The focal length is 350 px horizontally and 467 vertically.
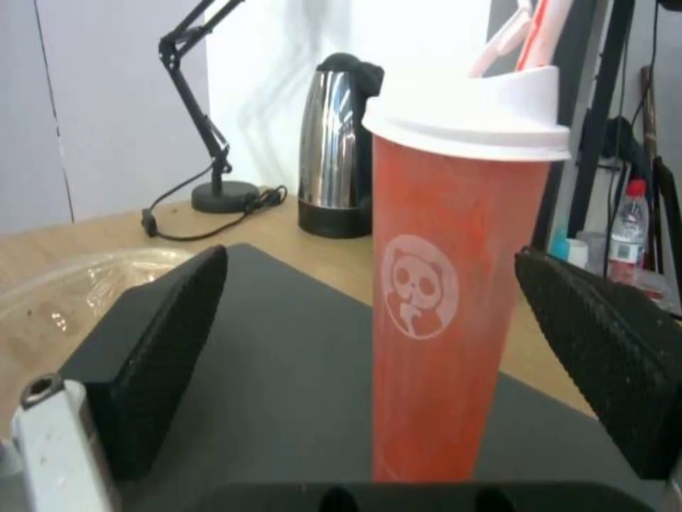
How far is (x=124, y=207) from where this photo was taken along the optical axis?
3.360 feet

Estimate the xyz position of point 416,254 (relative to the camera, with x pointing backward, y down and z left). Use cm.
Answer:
(-14.2, 0.0, -3.0)

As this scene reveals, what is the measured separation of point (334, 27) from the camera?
723mm

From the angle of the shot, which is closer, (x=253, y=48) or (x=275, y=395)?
(x=275, y=395)

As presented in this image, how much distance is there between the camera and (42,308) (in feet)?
0.86

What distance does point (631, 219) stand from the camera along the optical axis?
92.3cm

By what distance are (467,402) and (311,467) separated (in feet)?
0.41

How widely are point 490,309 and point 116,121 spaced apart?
1.12 meters

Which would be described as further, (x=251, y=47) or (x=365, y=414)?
(x=251, y=47)

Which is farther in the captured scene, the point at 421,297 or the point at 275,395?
the point at 275,395

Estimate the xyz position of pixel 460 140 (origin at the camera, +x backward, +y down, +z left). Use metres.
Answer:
(-0.117, -0.029, -0.040)

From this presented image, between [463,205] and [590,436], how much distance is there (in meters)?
0.24

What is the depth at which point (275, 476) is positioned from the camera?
0.23 meters

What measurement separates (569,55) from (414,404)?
0.61 metres

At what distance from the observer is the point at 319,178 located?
61.9 cm

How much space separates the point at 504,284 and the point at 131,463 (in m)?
0.13

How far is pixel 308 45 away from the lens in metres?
0.78

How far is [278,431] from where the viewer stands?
259 mm

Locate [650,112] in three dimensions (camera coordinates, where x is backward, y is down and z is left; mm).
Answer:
(-1889, -587, -1691)

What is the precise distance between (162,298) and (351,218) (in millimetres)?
547

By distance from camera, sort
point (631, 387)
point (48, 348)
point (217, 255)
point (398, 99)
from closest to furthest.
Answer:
1. point (631, 387)
2. point (217, 255)
3. point (398, 99)
4. point (48, 348)

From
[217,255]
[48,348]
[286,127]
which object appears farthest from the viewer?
[286,127]

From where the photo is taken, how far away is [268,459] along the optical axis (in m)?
0.24
